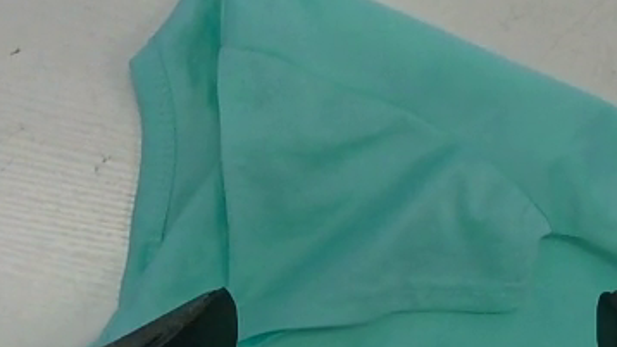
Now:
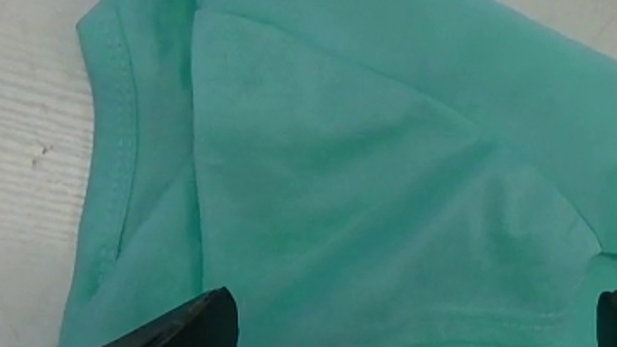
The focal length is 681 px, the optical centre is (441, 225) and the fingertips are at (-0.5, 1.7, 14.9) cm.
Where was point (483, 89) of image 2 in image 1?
[447, 103]
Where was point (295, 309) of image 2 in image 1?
[302, 279]
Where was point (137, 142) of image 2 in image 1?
[175, 151]
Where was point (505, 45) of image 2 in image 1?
[464, 69]
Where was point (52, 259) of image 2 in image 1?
[111, 244]
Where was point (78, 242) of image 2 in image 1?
[131, 231]
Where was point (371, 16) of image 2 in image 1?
[355, 49]
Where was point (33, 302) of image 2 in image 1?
[98, 277]
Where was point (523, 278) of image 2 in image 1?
[487, 254]
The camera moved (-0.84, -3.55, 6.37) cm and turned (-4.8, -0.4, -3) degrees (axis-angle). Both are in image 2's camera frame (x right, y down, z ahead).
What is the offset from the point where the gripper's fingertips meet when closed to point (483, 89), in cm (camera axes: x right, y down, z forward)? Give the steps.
Same point in image 1: (447, 103)
Lens distortion: small
Without the rotation = (447, 103) rotated by (4.8, 0.4, 3) degrees = (460, 44)
Shift in y = 44 − 89 = -45 px
Pixels from centre = 44 − 225 = -181 px
Depth = (focal length × move down − pixels from centre × move ahead) ÷ shift = (681 × (-3.55) − (-181) × 6.37) ÷ (-45) = (-2417.55 − (-1152.97)) ÷ (-45) = -1264.58 ÷ (-45) = 28.1 cm
Right of the camera = (x − centre x) × depth ÷ focal length = (483 − 441) × 28.1 ÷ 681 = 1.7 cm
Down from the camera = (y − centre y) × depth ÷ focal length = (89 − 225) × 28.1 ÷ 681 = -5.6 cm
From the fingertips = (right, down, depth) − fingertips = (1.7, -5.6, 28.1) − (-0.5, 1.7, 14.9) = (2.2, -7.3, 13.2) cm
If I closed now, would that point be between the fingertips? no
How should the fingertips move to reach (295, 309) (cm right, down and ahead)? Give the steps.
Same point in image 1: (302, 279)
Lens distortion: small
Without the rotation = (302, 279) rotated by (4.8, 0.4, 3) degrees = (306, 215)
Shift in y = 215 − 309 = -94 px
Pixels from centre = 215 − 225 = -10 px
Depth = (focal length × move down − pixels from centre × move ahead) ÷ shift = (681 × (-3.55) − (-10) × 6.37) ÷ (-94) = (-2417.55 − (-63.7)) ÷ (-94) = -2353.85 ÷ (-94) = 25.0 cm
Right of the camera = (x − centre x) × depth ÷ focal length = (295 − 441) × 25.0 ÷ 681 = -5.4 cm
Down from the camera = (y − centre y) × depth ÷ focal length = (309 − 225) × 25.0 ÷ 681 = 3.1 cm
From the fingertips = (right, down, depth) − fingertips = (-5.4, 3.1, 25.0) − (-0.5, 1.7, 14.9) = (-4.9, 1.4, 10.1) cm
If I closed now, would that point be between the fingertips? no
